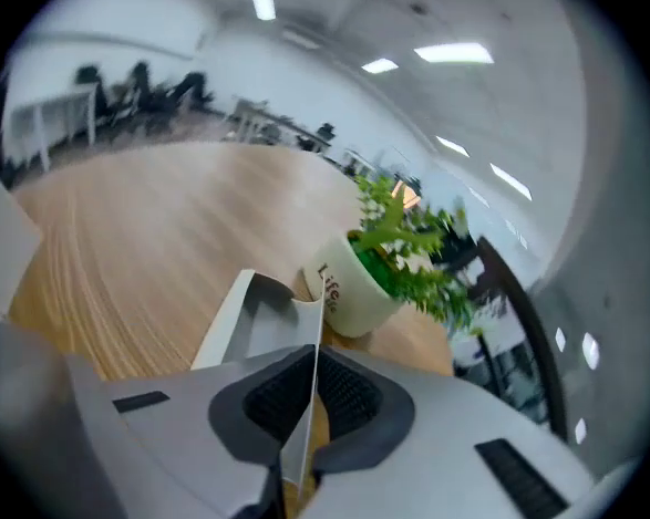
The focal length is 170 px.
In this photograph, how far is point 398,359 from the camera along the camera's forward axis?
0.251m

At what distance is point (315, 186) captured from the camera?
0.528 m

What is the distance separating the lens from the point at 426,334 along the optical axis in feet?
1.122

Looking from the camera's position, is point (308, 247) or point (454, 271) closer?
point (308, 247)

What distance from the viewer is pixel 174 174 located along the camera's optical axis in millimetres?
234

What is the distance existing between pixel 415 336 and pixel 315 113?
5748 mm

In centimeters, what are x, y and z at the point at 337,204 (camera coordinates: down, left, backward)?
(-17.8, -3.9, -52.0)

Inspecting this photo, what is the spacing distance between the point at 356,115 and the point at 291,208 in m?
5.675

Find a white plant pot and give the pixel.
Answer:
(351,288)

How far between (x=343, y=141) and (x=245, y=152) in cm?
545.1

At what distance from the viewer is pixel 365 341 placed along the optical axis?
240mm

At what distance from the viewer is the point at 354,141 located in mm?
4633

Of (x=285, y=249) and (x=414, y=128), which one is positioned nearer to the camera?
(x=285, y=249)

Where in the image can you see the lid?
[284,327]

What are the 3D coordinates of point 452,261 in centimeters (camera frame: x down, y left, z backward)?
(1.4, -98.0, -111.1)

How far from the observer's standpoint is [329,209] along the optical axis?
0.464m

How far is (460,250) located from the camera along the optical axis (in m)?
1.017

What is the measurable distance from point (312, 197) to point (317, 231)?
15.8 cm

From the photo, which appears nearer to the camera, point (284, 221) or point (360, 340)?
point (360, 340)
